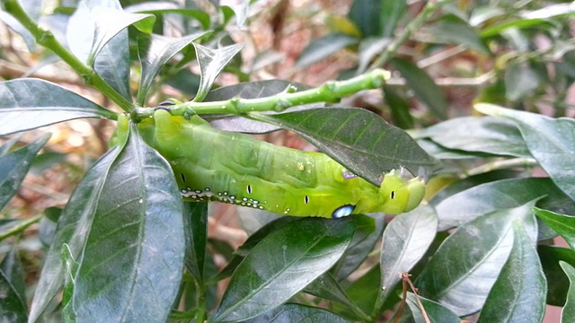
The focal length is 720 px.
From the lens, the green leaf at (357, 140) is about 0.196 meters away.
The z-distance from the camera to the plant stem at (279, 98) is 0.171 meters.
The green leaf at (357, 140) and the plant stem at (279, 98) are 0.034 meters apart.
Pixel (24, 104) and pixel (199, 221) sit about 0.060 meters from each other.
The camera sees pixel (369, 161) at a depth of 0.197 meters.
